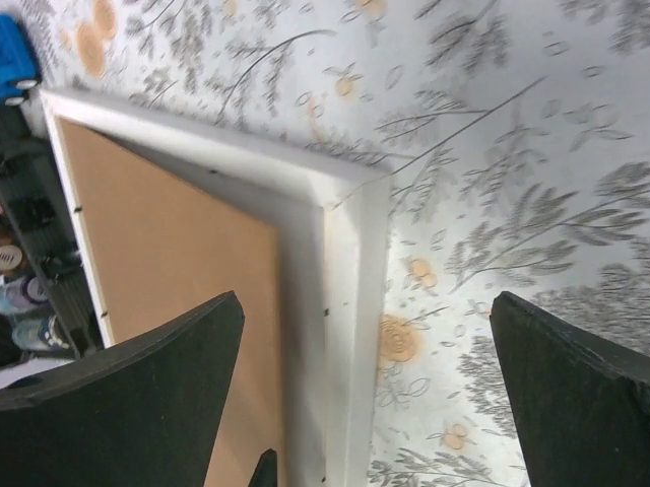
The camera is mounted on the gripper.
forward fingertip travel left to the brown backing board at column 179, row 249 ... 112 mm.
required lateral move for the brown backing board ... Left.
